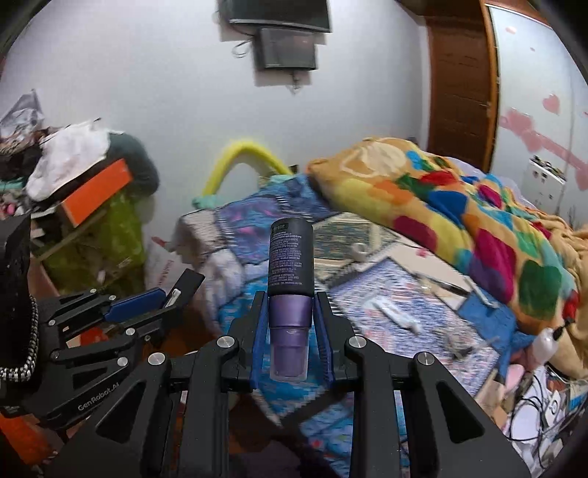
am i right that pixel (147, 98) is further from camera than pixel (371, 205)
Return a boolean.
True
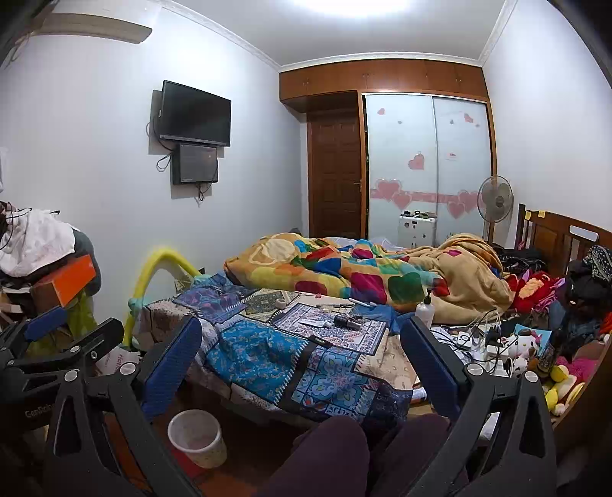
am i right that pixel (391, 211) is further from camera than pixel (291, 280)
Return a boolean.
True
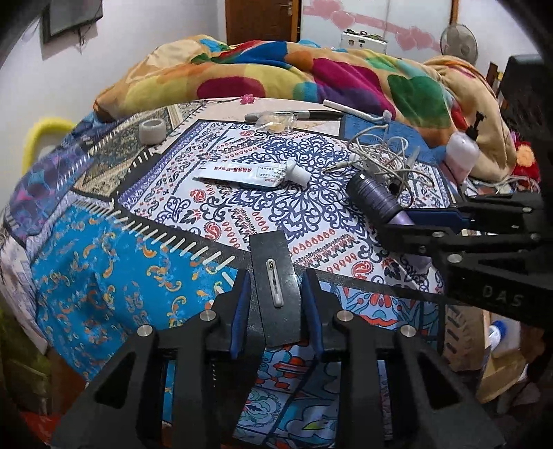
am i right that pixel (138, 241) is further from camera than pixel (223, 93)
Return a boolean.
False
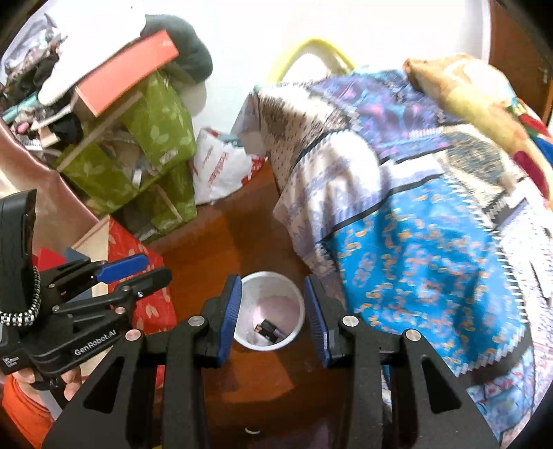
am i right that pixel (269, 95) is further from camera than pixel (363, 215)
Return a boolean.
True
